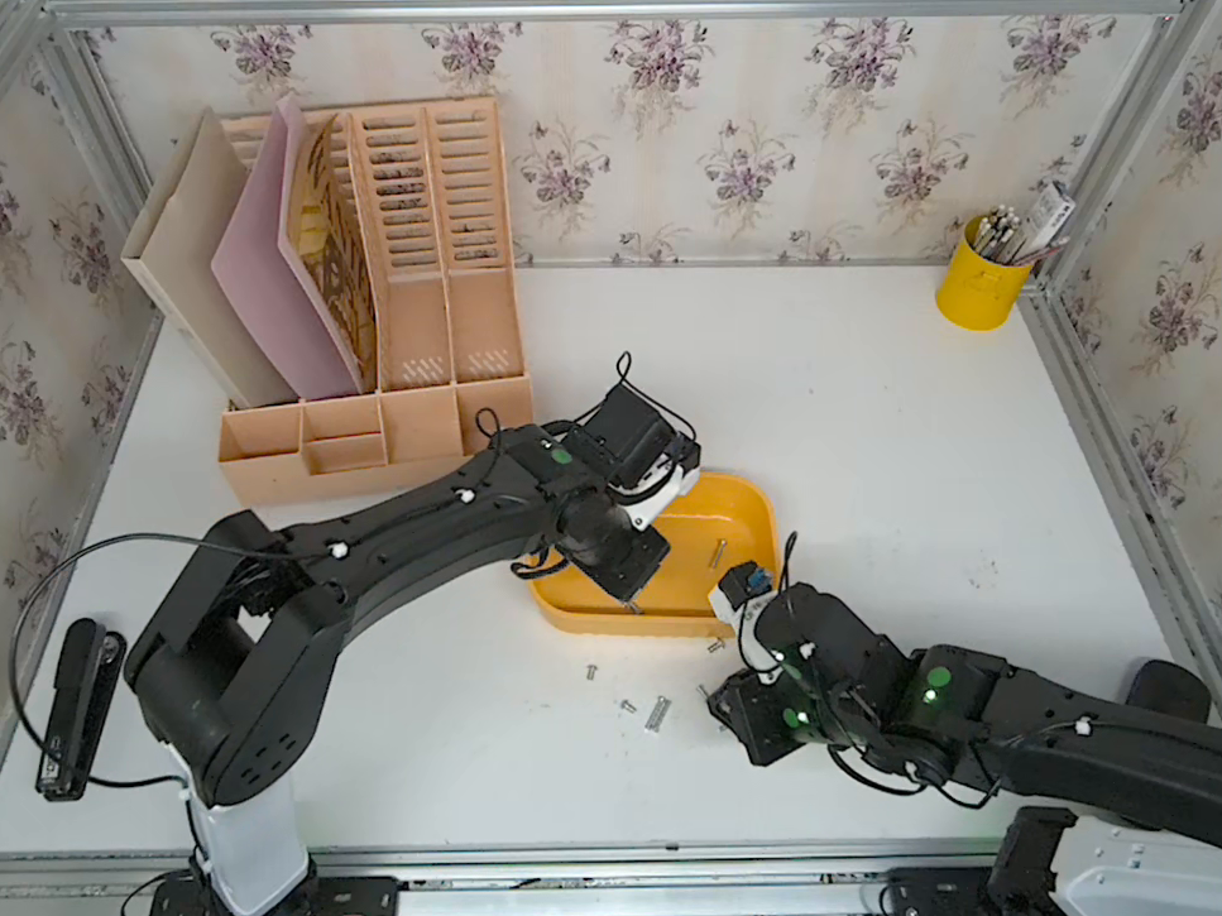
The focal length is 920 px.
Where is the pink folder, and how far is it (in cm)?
(283, 321), 95.1 cm
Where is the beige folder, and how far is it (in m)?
(177, 243), 0.848 m
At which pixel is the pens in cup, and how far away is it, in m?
(1025, 240), 1.092 m
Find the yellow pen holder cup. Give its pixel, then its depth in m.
(978, 289), 1.115 m
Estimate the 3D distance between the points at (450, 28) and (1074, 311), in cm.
88.8
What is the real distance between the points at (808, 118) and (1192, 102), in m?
0.408
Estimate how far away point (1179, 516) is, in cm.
103.7
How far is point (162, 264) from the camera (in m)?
0.830
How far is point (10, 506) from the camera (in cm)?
95.4
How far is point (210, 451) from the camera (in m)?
0.939
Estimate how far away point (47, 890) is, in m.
0.773
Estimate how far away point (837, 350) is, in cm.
115.3
